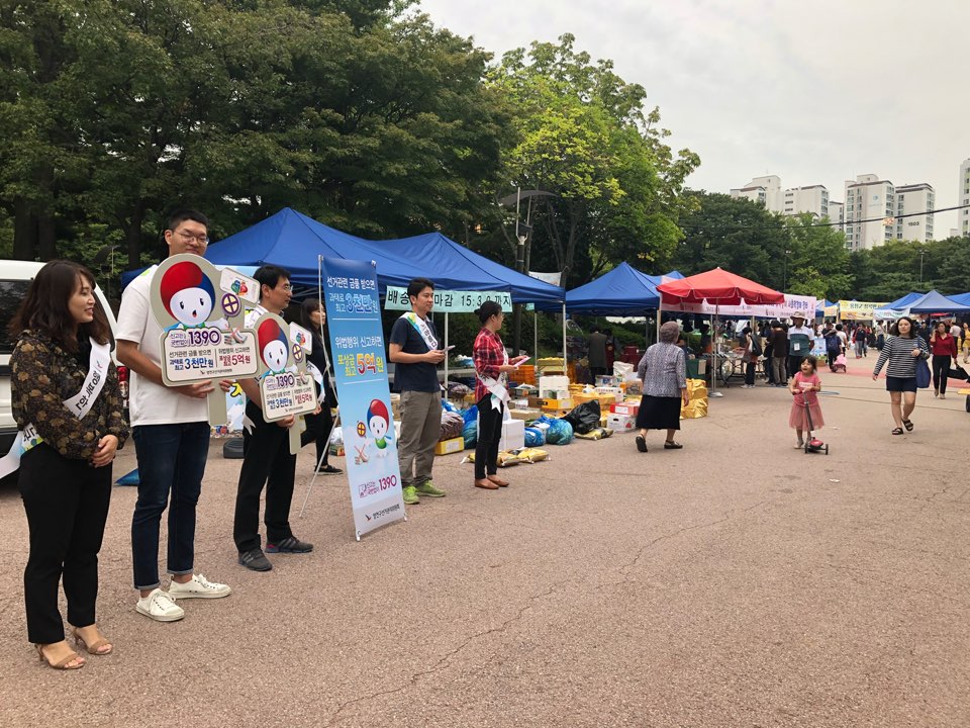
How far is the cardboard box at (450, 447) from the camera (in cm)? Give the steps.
Endpoints: (435, 449), (464, 443)
True span ≈ 36.7 cm
Span in the image = √((464 - 435)² + (449 - 443)²) = 30 px
Focal length ≈ 670 px
Depth = focal length × true span / span in the image = 670 × 36.7 / 30 = 819.6 cm
